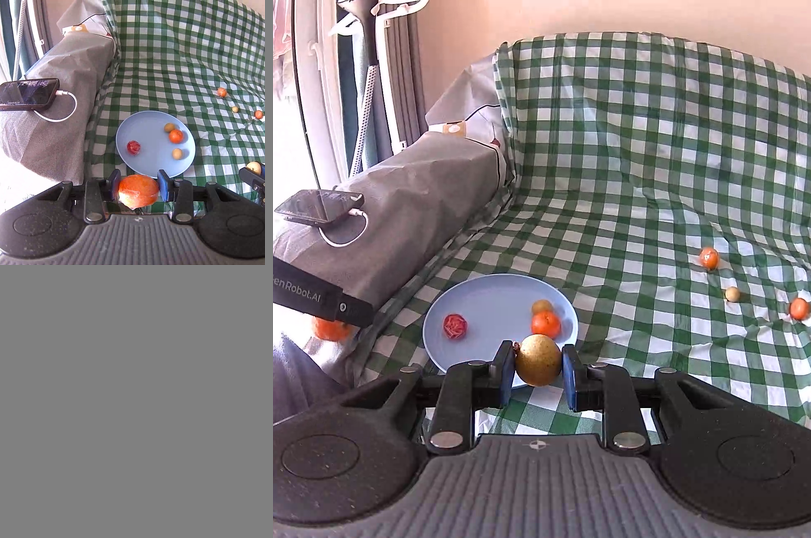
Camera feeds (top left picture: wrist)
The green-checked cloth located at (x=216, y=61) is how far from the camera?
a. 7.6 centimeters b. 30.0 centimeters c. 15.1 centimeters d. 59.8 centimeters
d.
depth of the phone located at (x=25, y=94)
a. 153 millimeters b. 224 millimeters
b.
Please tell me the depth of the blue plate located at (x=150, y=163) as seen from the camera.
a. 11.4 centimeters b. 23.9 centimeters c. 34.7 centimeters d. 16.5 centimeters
c.
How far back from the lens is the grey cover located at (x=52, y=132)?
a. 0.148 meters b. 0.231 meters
b.
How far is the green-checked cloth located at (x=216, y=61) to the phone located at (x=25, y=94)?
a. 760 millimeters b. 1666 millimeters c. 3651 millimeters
a.
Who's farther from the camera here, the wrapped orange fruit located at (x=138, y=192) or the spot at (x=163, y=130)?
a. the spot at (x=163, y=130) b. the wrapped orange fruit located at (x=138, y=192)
a.
